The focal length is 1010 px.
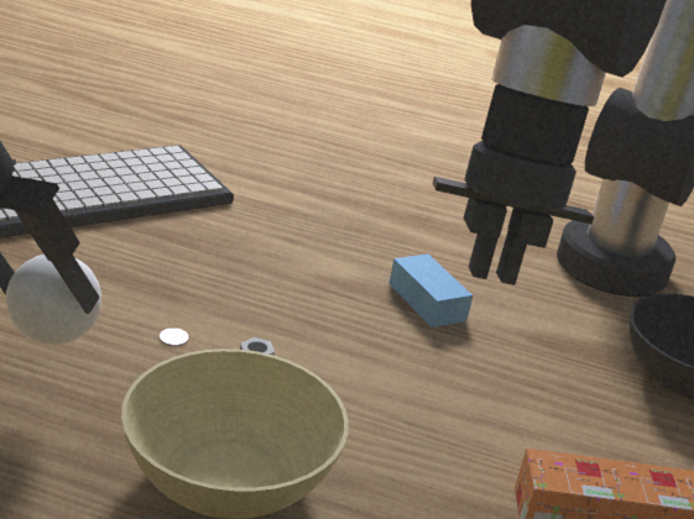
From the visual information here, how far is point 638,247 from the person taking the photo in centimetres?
103.5

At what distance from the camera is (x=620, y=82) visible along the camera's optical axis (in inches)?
66.13

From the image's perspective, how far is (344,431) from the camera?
0.685 m

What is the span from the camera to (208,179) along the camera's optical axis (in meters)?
1.095

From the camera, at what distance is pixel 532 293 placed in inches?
39.93

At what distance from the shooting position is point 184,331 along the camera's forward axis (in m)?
0.868

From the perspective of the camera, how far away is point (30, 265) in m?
0.720

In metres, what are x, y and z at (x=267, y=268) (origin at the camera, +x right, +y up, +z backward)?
(-0.077, -0.009, -0.982)

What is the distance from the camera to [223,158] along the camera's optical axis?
1.189 m

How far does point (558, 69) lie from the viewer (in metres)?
0.633

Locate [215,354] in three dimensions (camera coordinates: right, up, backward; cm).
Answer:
(-9.7, -7.0, -74.6)
